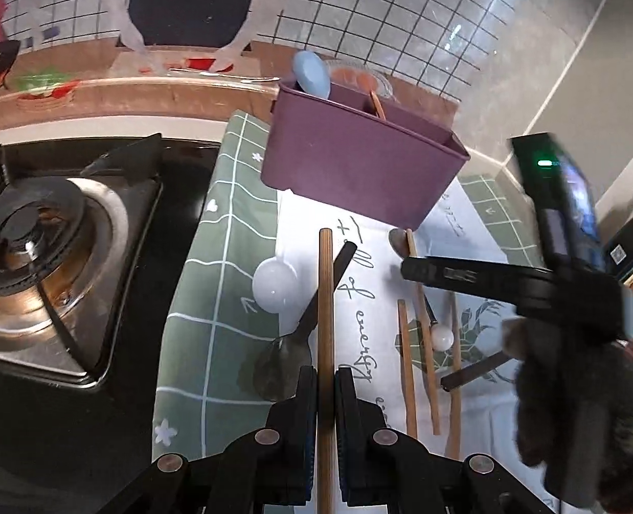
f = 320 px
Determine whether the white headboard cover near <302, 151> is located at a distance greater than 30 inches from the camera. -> This photo doesn't show any white headboard cover.
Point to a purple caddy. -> <358, 171>
